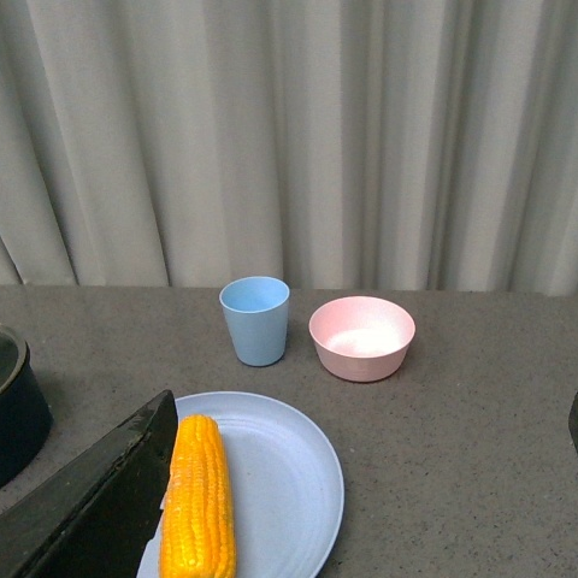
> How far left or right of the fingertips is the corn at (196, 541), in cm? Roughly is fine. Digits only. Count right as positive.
-9
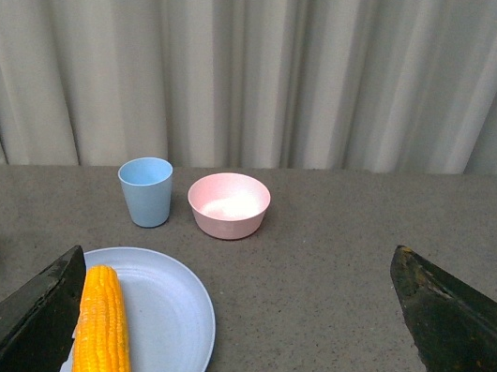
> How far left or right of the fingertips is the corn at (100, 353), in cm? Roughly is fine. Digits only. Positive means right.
-9
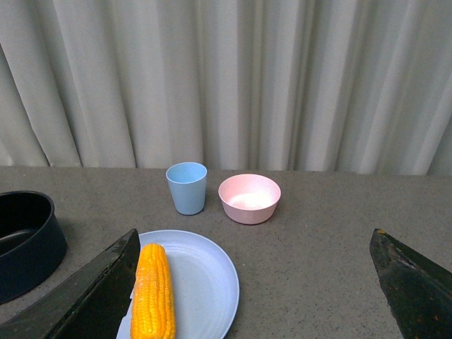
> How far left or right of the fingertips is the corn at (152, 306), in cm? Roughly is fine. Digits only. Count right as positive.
-9
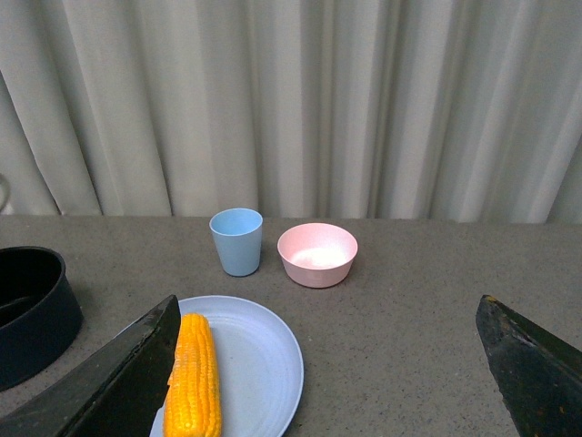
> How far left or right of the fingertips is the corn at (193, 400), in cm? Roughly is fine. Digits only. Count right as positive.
-10
